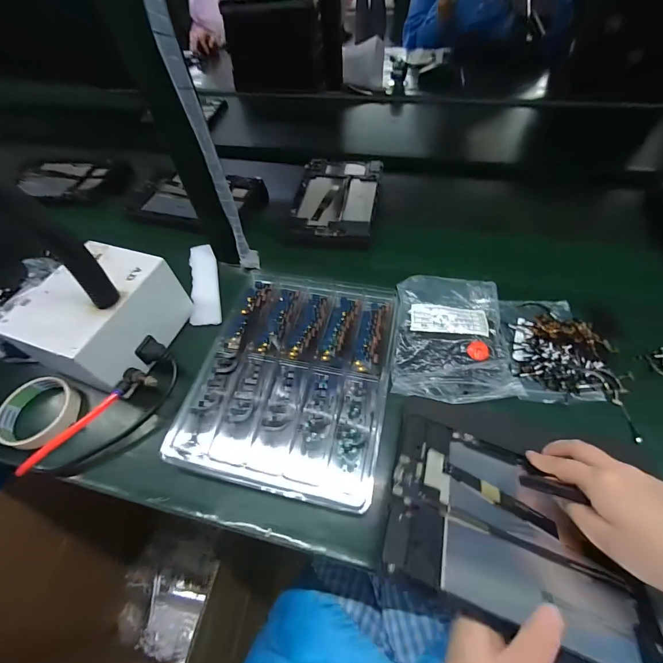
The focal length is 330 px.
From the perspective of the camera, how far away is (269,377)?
398 mm

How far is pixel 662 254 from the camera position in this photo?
1.858 ft

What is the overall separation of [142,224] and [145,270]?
0.968ft

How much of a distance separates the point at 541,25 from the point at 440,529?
133.7 cm

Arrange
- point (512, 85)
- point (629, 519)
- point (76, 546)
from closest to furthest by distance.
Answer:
1. point (629, 519)
2. point (76, 546)
3. point (512, 85)

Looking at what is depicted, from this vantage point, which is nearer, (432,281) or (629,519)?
(629,519)

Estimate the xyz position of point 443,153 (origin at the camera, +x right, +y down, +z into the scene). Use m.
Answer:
(0.491, -0.781, 1.458)

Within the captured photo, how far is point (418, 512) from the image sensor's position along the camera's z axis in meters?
0.257

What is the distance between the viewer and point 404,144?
144.1 centimetres

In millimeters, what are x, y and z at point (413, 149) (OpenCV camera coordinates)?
(361, -804, 1464)

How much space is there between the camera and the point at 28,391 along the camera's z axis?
16.84 inches

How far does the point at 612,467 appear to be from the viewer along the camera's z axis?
9.95 inches

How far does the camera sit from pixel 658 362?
40.4 cm

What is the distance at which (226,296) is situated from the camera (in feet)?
1.628

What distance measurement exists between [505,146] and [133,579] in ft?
5.918

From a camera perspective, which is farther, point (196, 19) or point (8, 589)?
point (196, 19)

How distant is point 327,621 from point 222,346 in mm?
370

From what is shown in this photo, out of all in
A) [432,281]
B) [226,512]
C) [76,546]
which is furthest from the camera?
[76,546]

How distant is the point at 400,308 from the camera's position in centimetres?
44.6

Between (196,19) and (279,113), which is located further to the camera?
(196,19)

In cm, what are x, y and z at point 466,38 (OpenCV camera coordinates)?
(44.9, -97.1, 110.1)

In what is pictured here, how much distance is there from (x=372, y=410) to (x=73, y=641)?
2.544 feet

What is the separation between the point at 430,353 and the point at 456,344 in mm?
35
